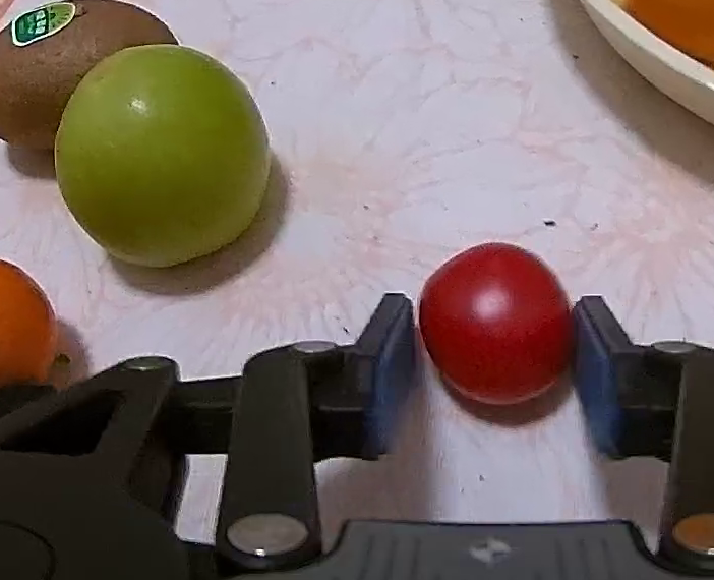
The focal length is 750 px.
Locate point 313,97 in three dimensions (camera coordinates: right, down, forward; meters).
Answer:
(-0.013, -0.056, 0.217)

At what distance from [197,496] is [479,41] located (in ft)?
0.50

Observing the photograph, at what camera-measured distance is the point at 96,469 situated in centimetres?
7.3

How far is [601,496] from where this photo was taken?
0.488 feet

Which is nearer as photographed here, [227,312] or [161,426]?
[161,426]

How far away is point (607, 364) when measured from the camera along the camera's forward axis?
0.11 meters

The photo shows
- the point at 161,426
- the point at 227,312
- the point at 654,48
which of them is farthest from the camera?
the point at 227,312

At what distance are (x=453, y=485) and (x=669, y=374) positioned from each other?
0.07m

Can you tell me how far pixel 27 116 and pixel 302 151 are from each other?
0.08 metres

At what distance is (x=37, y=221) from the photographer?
0.691 ft

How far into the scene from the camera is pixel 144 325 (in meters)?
0.19

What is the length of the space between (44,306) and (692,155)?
0.17 metres

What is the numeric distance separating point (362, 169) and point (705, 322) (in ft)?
0.32

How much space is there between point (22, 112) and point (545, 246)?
0.15 metres

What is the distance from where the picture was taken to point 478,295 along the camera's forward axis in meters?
0.14

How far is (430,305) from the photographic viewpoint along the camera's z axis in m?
0.14

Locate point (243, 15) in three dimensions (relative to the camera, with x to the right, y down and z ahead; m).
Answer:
(-0.040, -0.090, 0.243)

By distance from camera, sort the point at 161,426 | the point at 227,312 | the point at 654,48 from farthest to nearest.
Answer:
the point at 227,312
the point at 654,48
the point at 161,426

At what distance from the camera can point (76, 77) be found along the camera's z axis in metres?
0.19

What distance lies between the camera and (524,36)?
0.714 ft

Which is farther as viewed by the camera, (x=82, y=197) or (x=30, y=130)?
(x=30, y=130)

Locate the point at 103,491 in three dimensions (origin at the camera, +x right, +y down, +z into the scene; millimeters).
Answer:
(-25, 20, 69)
